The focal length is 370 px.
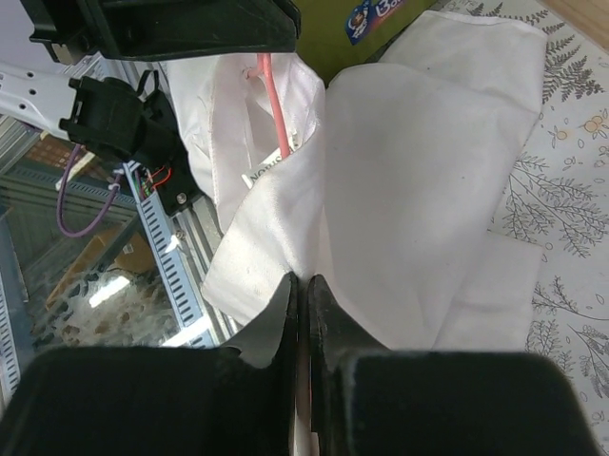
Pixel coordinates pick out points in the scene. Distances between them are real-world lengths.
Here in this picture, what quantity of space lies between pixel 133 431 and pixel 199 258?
1.594 ft

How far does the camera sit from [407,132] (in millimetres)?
384

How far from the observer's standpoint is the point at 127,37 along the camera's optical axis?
0.545 feet

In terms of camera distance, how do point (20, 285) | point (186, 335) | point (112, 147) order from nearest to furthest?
point (112, 147)
point (186, 335)
point (20, 285)

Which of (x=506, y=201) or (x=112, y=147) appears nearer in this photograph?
(x=506, y=201)

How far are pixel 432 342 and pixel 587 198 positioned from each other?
0.195 metres

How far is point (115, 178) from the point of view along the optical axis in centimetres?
59.0

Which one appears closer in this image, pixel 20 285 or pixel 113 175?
pixel 113 175

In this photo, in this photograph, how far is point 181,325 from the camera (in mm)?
492

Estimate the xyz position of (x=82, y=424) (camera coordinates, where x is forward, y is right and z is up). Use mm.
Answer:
(30, -18, -16)

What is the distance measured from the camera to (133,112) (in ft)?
1.435

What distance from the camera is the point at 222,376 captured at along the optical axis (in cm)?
3.2

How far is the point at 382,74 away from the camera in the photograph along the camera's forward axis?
15.04 inches

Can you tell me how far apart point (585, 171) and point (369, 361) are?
1.315 feet

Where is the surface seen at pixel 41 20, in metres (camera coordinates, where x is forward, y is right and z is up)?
(0.153, -0.111, 0.088)

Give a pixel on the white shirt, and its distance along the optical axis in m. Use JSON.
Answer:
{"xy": [428, 180], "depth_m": 0.366}

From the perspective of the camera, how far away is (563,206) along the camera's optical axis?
1.121ft

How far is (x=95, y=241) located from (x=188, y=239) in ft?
0.619
